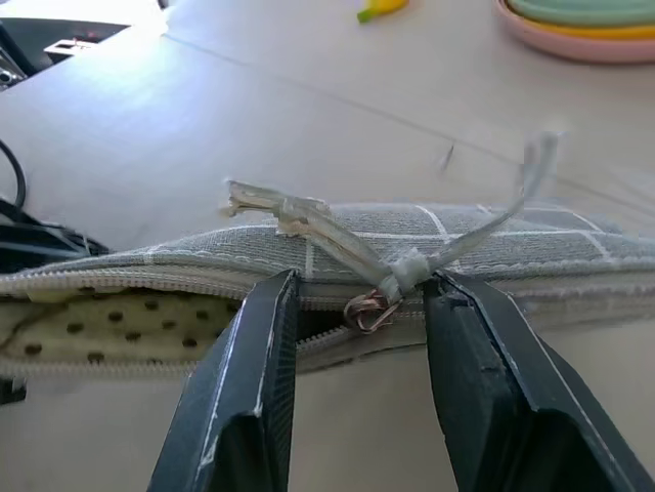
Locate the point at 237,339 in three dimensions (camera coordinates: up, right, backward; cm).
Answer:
(-1.6, -1.4, -6.8)

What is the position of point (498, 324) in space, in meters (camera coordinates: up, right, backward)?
(-0.013, 0.030, -0.068)

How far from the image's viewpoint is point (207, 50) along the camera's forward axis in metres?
0.464

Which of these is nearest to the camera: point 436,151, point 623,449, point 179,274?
point 623,449

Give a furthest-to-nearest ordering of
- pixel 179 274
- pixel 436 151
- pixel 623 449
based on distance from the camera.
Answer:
pixel 436 151
pixel 179 274
pixel 623 449

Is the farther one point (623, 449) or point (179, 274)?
point (179, 274)

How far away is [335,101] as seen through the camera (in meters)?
0.334

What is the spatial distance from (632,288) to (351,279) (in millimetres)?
83

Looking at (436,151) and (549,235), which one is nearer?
(549,235)

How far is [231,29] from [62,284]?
0.482 meters

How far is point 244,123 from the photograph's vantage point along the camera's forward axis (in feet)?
1.122

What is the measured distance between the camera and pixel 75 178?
34.0cm

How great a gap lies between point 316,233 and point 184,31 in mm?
532

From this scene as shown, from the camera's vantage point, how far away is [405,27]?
395mm

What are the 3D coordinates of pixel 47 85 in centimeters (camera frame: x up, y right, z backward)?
(19.9, -34.0, -49.4)

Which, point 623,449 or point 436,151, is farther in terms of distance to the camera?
point 436,151

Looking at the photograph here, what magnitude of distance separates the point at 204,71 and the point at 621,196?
39.3cm

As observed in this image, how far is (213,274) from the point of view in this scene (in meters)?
0.100

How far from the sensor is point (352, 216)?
0.122 metres

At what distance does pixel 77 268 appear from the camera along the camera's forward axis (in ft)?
0.329

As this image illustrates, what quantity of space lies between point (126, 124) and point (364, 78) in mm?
231

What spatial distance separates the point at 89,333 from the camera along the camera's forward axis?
10.6 centimetres

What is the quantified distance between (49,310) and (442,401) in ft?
0.318
